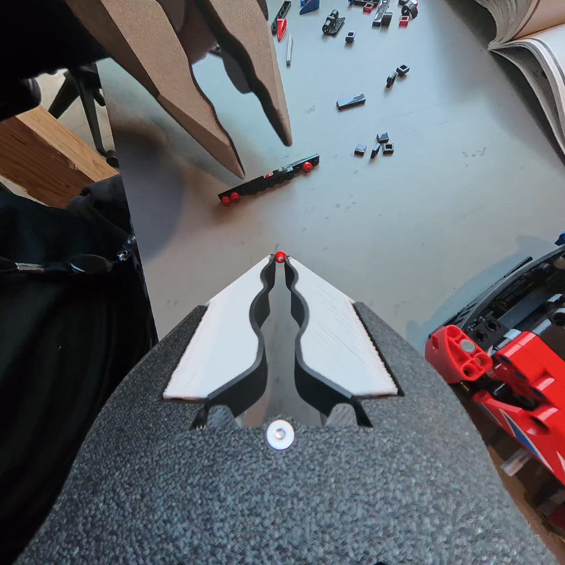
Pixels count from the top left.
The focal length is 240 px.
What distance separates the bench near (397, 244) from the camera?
Approximately 17.1 cm.

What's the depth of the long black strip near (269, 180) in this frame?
Approximately 19.3 cm.

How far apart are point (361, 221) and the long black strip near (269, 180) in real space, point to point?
Approximately 8.1 cm.

